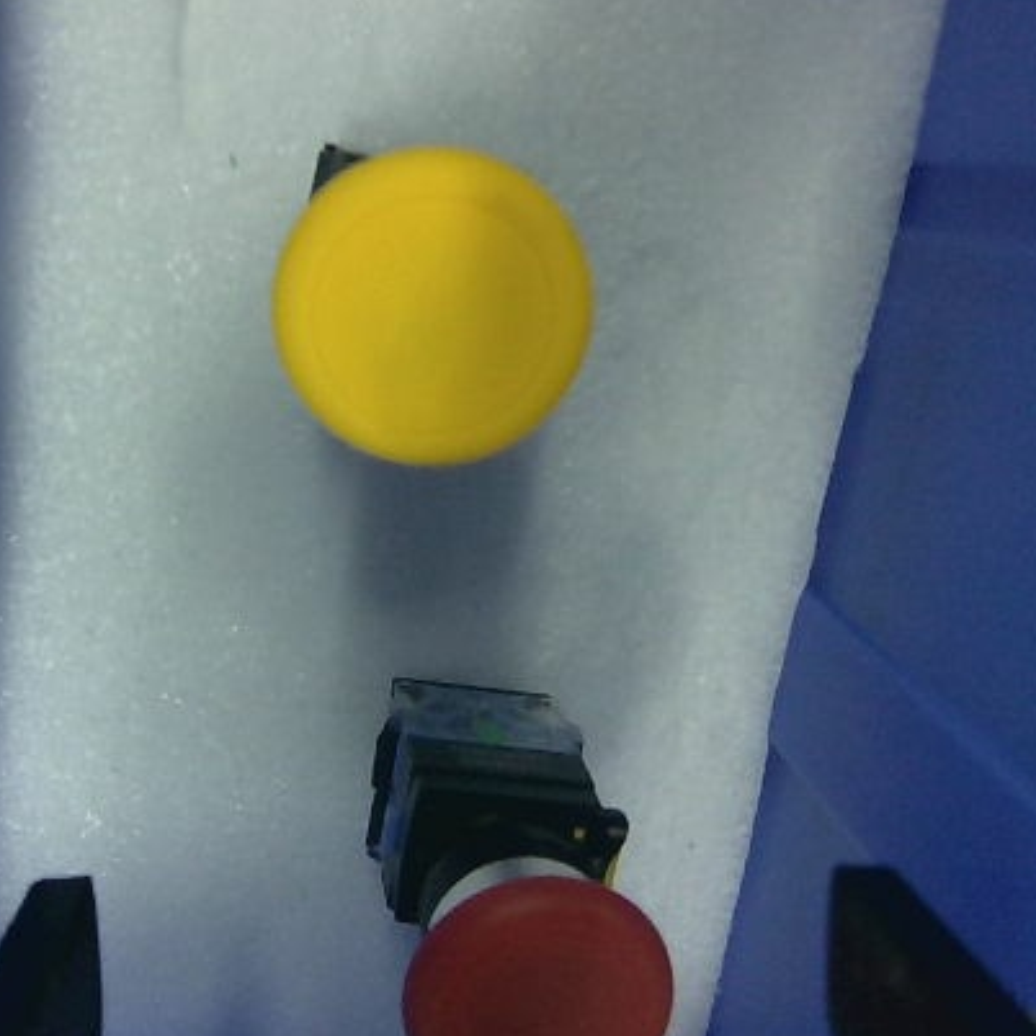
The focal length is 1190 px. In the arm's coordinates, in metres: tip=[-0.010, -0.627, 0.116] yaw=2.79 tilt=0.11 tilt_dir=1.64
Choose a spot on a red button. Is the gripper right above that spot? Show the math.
Red button: at (545, 980)
Where the gripper would land: (424, 762)
Error right in the picture ≈ 0.014 m
Error up in the picture ≈ -0.014 m
Picture right, in the arm's axes = (cos(yaw), sin(yaw)) = (cos(2.79), sin(2.79)) = (-0.939, 0.344)
Picture up, in the arm's axes = (-sin(yaw), cos(yaw)) = (-0.344, -0.939)
Move = error right × picture right + error up × picture up = 0.014 × (-0.939, 0.344) + (-0.014) × (-0.344, -0.939) = (-0.008, 0.018) m
New position = tip + move = (-0.010, -0.627) + (-0.008, 0.018) = (-0.018, -0.609) m
Distance to move = √((-0.008)² + 0.018²) = 0.01970 m
Lined up (within 0.02 m)? 0.01970 < 0.02, so yes
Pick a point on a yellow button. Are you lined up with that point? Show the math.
Yellow button: at (431, 292)
Where the gripper would land: (424, 762)
Error right in the picture ≈ -0.002 m
Error up in the picture ≈ 0.081 m
Picture right, in the arm's axes = (cos(yaw), sin(yaw)) = (cos(2.79), sin(2.79)) = (-0.939, 0.344)
Picture up, in the arm's axes = (-sin(yaw), cos(yaw)) = (-0.344, -0.939)
Move = error right × picture right + error up × picture up = -0.002 × (-0.939, 0.344) + 0.081 × (-0.344, -0.939) = (-0.026, -0.077) m
New position = tip + move = (-0.010, -0.627) + (-0.026, -0.077) = (-0.036, -0.704) m
Distance to move = √((-0.026)² + (-0.077)²) = 0.081 m
Lined up (within 0.02 m)? 0.081 ≥ 0.02, so no
